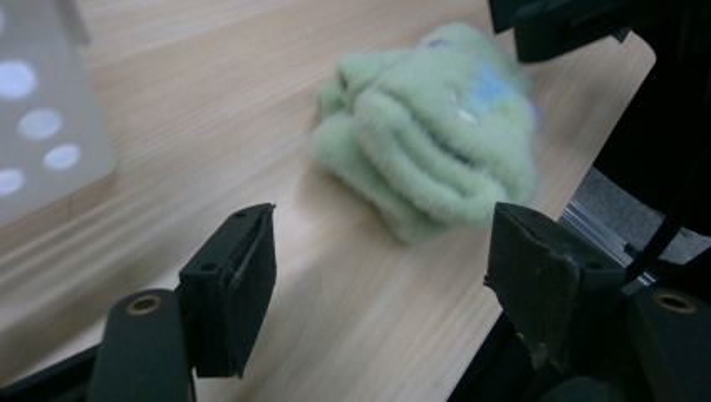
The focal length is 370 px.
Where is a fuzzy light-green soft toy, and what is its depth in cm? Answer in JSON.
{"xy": [423, 134], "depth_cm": 12.9}
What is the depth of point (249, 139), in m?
0.155
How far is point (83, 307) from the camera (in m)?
0.108
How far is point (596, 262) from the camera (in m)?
0.066
